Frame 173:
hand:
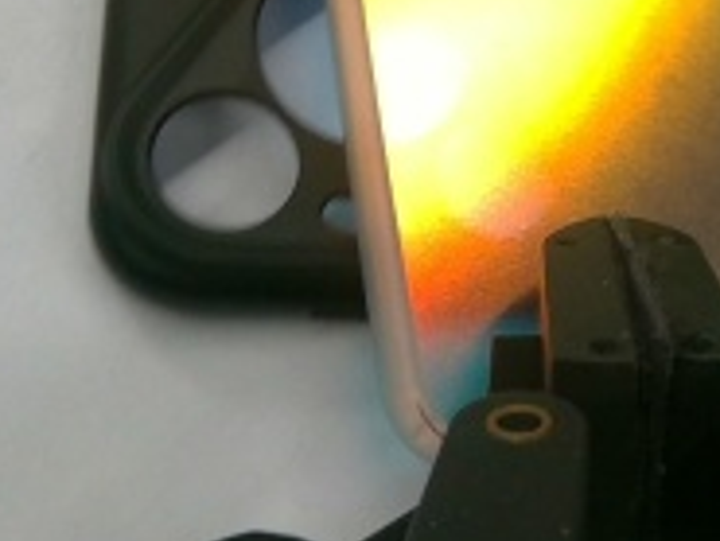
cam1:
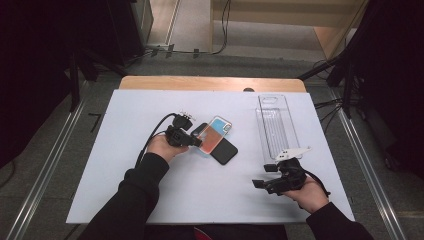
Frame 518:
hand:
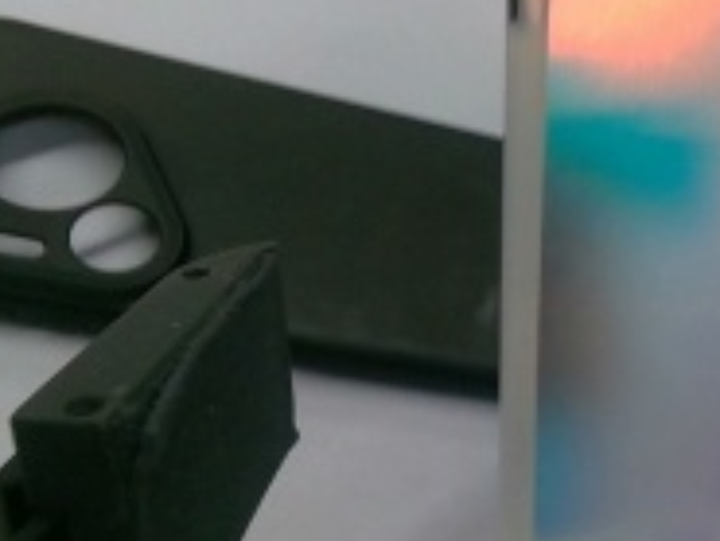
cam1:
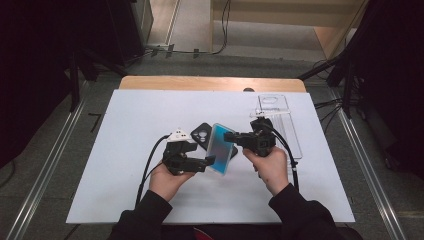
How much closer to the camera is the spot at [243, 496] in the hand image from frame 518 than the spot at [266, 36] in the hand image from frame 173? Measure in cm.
3.2 centimetres
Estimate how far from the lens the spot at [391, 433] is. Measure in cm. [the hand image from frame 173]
11.7 centimetres
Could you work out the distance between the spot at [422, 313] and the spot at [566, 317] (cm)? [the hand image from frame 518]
7.6 centimetres
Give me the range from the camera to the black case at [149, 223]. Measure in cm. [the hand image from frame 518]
19.8 centimetres
